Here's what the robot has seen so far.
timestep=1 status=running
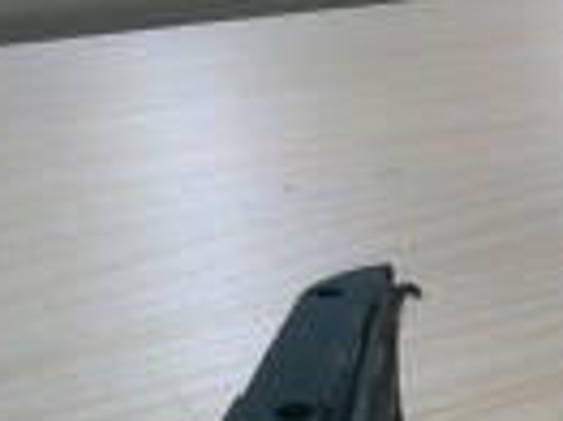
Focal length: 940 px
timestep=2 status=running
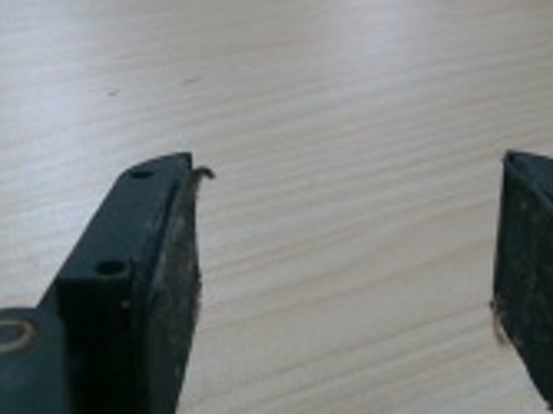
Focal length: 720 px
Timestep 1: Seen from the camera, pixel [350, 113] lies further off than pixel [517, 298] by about fourteen centimetres.
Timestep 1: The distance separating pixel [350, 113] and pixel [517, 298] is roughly fifteen centimetres.
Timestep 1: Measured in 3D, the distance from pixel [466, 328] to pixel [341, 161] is twelve centimetres.
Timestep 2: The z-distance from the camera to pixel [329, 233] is twenty-three centimetres.
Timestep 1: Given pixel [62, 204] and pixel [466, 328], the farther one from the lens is pixel [62, 204].
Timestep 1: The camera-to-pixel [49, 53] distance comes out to forty-eight centimetres.
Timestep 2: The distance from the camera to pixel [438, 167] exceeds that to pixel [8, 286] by five centimetres.
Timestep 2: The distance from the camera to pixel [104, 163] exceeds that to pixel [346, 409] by nine centimetres.
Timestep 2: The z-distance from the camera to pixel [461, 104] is thirty-one centimetres.
